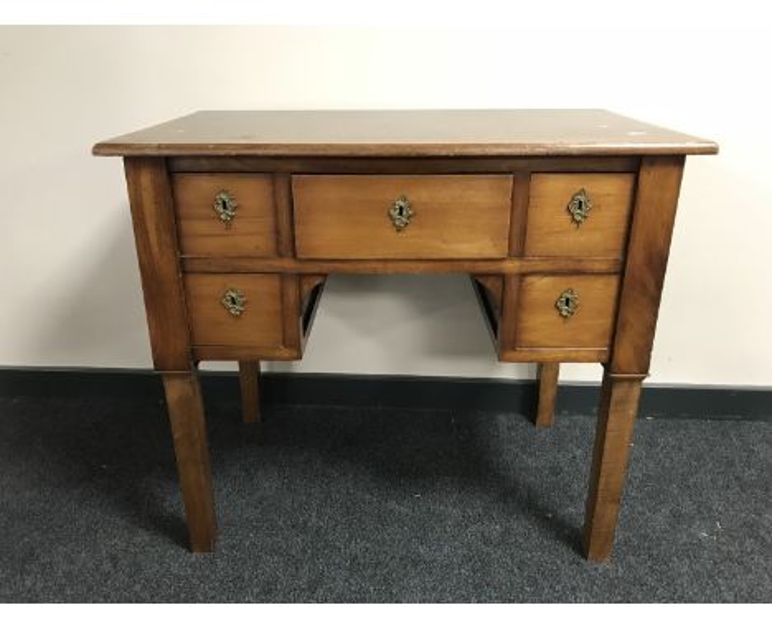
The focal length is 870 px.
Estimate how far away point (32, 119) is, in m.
1.89
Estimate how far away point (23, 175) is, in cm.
193.9
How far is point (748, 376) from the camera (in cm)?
202.6
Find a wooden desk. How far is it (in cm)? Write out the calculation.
Location: (406, 215)
Edge pixels: (139, 244), (663, 249)
Size in pixels = sqrt((663 - 139)**2 + (249 - 244)**2) = 524 px
Physical size ~ 83.0 cm
Depth = focal length * physical size / size in pixels = 870 * 83.0 / 524 = 137.8 cm
